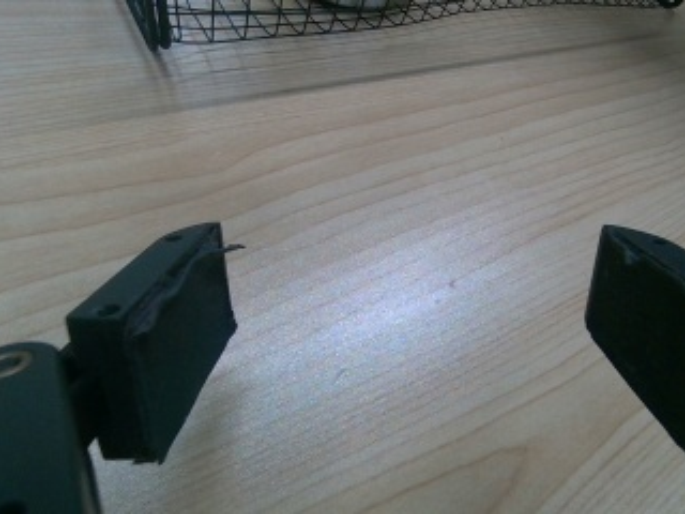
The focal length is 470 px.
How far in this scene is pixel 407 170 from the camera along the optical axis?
0.596ft

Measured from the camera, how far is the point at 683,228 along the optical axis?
0.645 feet

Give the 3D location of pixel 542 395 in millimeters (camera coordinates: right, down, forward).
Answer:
(63, 43, 141)

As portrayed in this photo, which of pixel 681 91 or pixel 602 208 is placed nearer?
pixel 602 208

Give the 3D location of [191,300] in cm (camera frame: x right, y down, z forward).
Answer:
(-2.7, 0.8, 8.8)

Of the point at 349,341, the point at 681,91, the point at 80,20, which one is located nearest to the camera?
the point at 349,341

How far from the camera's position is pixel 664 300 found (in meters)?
0.08

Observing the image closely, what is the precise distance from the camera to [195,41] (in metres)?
0.20

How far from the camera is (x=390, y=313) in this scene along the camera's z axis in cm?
14.7

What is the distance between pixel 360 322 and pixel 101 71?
0.439ft

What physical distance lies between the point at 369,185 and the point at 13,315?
0.374 feet

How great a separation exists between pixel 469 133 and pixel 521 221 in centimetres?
4.8

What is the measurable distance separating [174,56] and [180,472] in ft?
0.51

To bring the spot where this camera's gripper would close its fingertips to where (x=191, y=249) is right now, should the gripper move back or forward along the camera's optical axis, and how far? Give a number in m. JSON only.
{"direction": "back", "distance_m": 0.019}

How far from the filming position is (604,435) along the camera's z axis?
137 mm

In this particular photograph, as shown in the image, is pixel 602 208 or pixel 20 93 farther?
pixel 602 208

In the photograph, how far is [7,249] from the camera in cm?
13.6

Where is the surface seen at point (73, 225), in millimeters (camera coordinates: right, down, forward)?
(-79, -9, 143)

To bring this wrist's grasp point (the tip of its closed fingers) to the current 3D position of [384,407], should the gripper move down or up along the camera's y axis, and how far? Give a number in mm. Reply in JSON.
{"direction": "down", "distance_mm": 41}

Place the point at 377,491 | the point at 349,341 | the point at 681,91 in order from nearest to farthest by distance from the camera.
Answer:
the point at 377,491 → the point at 349,341 → the point at 681,91

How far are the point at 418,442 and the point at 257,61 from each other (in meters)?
0.16

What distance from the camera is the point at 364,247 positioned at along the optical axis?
0.16 m

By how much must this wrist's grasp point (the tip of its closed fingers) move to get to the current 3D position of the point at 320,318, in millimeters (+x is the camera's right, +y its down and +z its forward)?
(-26, 16, 31)

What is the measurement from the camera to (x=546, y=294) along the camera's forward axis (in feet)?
0.53

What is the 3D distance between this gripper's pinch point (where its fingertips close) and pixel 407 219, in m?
0.06

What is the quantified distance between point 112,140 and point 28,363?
0.11 m

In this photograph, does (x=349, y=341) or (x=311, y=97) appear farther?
(x=311, y=97)
